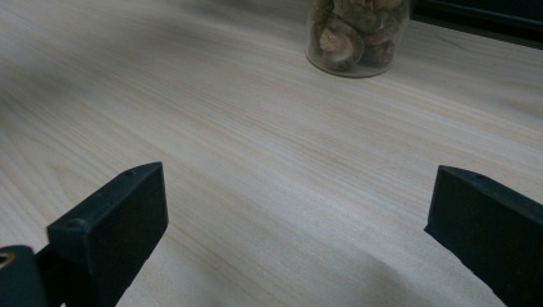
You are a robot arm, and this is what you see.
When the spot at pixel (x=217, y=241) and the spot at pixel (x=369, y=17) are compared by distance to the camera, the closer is the spot at pixel (x=217, y=241).
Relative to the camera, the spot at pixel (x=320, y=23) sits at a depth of 17.5 centimeters.
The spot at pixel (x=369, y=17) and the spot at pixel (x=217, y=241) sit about 14.7 centimeters from each other.
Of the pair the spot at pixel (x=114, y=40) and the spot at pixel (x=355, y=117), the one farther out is the spot at pixel (x=114, y=40).
